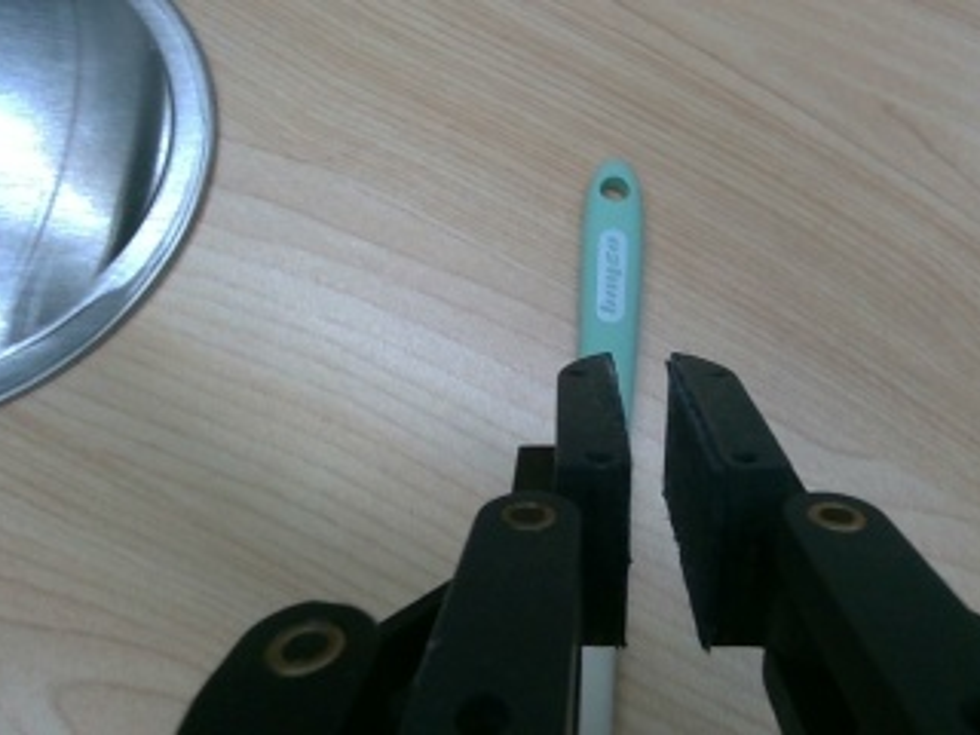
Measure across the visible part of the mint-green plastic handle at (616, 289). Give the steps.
Actual size ~ 1.5 cm
Endpoints: (580, 289), (641, 289)
Size in the image = 641 - 580 = 61 px
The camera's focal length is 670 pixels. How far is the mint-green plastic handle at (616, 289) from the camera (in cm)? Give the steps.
Depth = focal length * actual size / size in the image = 670 * 1.5 / 61 = 16.5 cm
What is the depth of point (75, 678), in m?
0.141
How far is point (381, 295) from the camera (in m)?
0.167
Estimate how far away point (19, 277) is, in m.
0.162
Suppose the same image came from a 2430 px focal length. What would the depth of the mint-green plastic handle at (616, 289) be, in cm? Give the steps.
Depth = focal length * actual size / size in the image = 2430 * 1.5 / 61 = 59.8 cm
